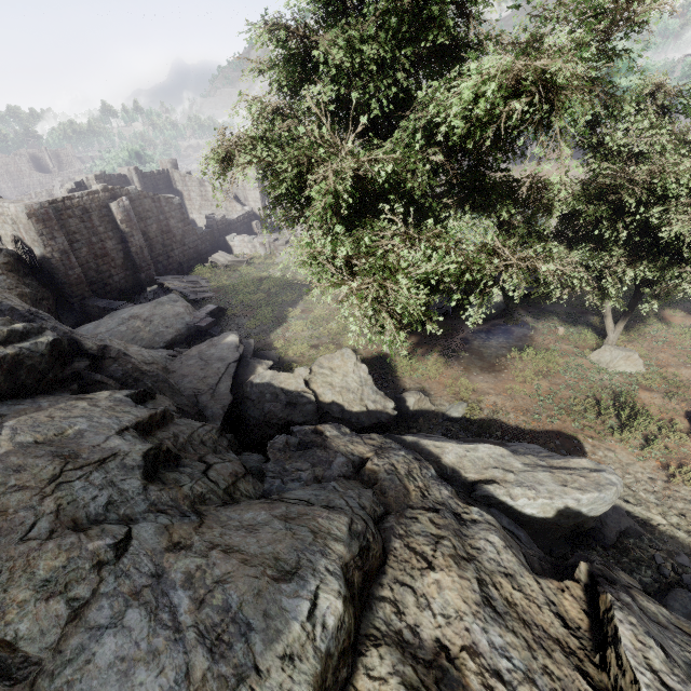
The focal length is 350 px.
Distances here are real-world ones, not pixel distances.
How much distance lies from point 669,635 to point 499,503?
2761 millimetres

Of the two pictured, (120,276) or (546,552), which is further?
(120,276)

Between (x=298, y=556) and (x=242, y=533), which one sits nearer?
(x=298, y=556)

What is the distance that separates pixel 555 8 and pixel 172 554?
39.9ft

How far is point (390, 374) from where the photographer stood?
558 inches

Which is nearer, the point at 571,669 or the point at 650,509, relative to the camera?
the point at 571,669

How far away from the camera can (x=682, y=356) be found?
13.0m

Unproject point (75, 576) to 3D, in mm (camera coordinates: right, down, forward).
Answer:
(-2443, 2082, 3121)

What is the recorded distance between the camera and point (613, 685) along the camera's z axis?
350cm

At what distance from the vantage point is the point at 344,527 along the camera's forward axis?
3965mm

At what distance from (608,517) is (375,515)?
6989 mm

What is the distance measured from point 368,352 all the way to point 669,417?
34.6 feet

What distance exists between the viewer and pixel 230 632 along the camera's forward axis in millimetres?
2758

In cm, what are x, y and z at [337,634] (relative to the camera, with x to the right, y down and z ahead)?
(-7, 252, 301)

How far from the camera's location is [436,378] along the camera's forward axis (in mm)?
13539

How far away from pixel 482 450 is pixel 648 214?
7.98 metres

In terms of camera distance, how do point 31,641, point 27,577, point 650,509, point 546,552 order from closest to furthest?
point 31,641, point 27,577, point 546,552, point 650,509

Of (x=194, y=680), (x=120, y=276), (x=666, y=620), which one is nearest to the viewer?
(x=194, y=680)

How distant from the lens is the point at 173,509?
4.20 metres

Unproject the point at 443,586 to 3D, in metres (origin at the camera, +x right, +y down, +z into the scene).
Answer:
(1.14, 2.83, 4.05)

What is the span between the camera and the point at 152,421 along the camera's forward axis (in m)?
6.09

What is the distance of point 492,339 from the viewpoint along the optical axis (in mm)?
15570

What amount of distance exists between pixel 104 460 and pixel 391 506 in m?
4.00
